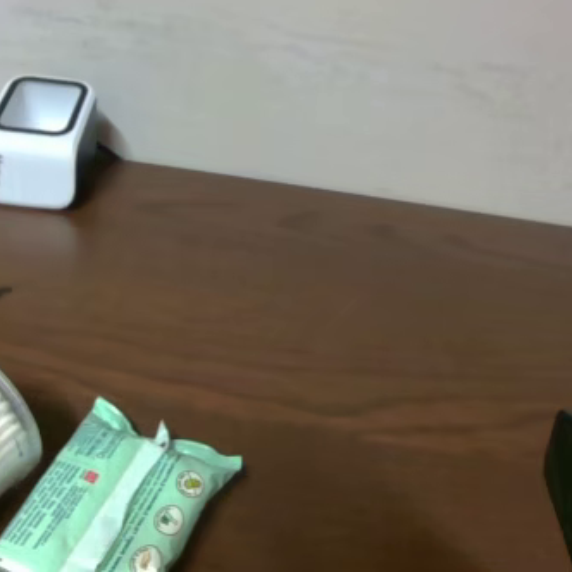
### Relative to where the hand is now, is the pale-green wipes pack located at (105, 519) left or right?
left

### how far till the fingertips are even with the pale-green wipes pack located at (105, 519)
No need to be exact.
4 inches or so.

